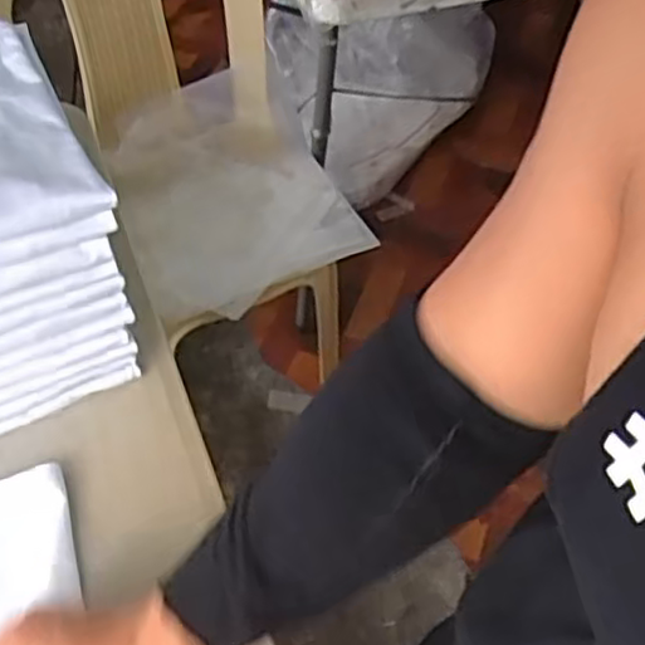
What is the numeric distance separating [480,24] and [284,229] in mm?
1003

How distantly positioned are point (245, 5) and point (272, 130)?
203mm

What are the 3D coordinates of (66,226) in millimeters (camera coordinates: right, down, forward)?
(-168, -63, 534)

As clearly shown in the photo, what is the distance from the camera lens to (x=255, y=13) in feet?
4.422

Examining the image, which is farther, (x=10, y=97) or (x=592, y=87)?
(x=10, y=97)

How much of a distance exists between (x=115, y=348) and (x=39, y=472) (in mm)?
106

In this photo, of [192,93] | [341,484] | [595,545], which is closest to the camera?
[595,545]

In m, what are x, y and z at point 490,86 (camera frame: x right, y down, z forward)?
(0.406, -0.578, 2.092)

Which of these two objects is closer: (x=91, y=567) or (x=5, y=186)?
(x=5, y=186)

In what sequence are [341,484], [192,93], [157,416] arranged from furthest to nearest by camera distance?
[192,93] > [157,416] > [341,484]

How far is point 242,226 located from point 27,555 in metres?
0.742

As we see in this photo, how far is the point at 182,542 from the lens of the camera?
58.9 cm

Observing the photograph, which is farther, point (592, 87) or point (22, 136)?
point (22, 136)

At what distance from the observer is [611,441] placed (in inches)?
8.72

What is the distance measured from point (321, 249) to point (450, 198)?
949mm

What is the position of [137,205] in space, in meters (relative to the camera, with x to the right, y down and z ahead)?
(-0.310, -0.196, 1.380)

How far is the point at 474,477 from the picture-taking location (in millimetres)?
395

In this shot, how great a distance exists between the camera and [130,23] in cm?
133.5

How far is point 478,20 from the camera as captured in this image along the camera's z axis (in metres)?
1.957

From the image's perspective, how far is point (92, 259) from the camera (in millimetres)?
562

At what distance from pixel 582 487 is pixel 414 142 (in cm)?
175.7

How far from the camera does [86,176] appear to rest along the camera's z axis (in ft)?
1.793

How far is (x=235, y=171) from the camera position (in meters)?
1.360
